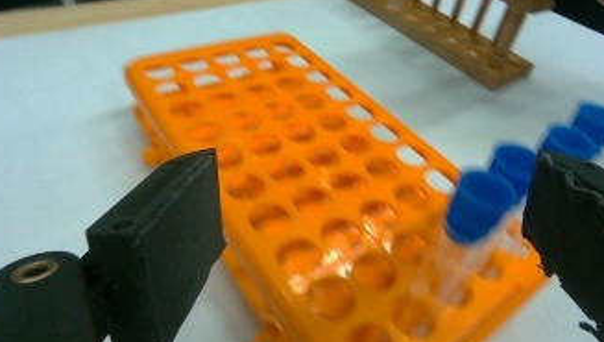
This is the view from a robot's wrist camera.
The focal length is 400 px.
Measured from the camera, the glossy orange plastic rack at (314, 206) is 0.19 m away.
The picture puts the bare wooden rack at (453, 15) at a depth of 0.44 m.
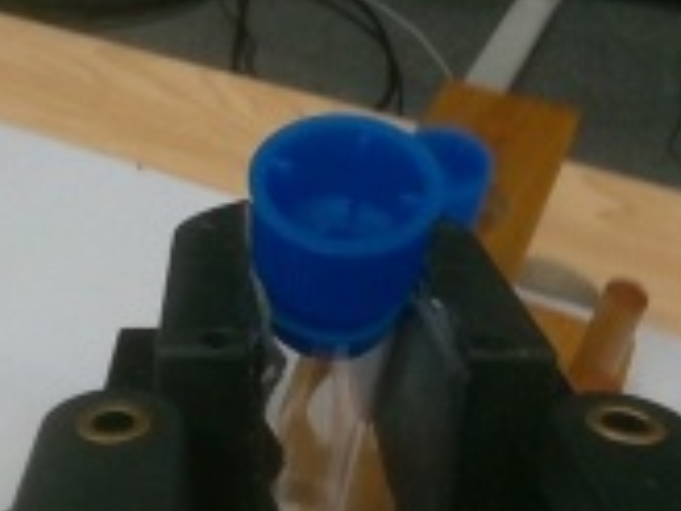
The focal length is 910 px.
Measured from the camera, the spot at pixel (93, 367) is 0.27 m away.
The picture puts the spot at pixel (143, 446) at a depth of 0.06 m.
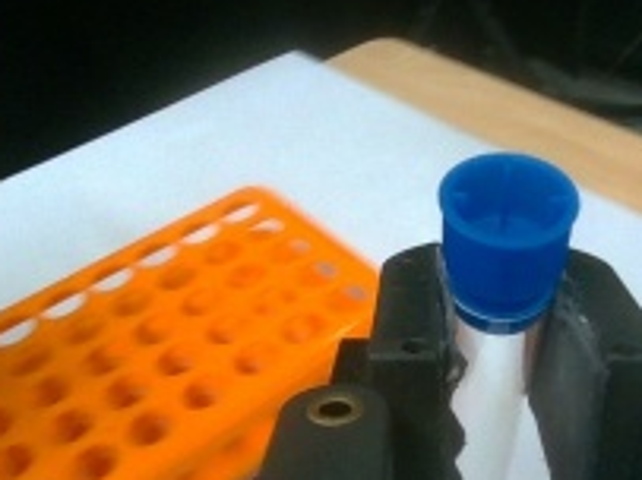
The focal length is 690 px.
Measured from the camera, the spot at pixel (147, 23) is 1.13 m away.
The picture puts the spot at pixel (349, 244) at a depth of 0.39 m.
